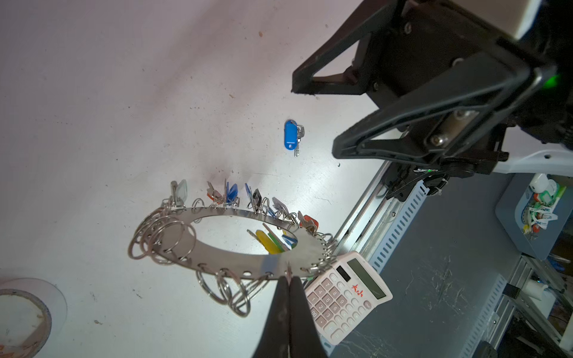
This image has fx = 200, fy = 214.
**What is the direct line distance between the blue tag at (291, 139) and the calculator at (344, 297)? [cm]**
28.2 cm.

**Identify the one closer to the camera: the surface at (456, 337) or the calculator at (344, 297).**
The calculator at (344, 297).

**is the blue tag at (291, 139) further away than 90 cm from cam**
No.

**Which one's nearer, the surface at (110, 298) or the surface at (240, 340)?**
The surface at (110, 298).

